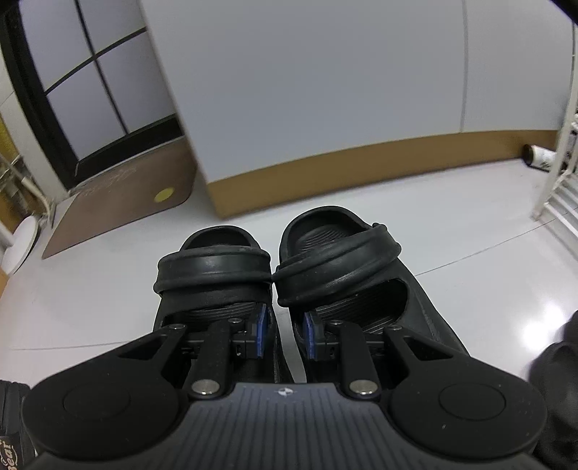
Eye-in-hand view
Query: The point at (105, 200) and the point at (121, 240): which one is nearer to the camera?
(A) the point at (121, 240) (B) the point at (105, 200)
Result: A
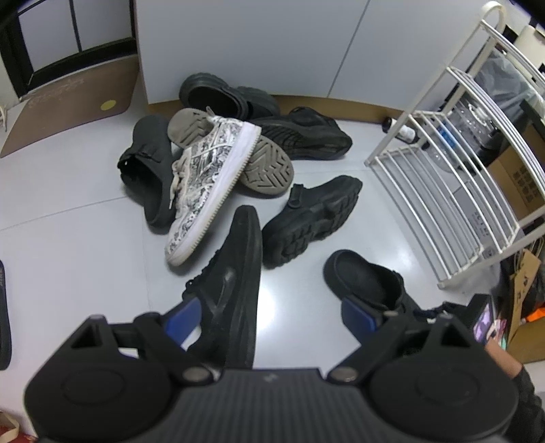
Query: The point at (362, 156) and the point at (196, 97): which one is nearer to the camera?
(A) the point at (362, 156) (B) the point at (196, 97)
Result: B
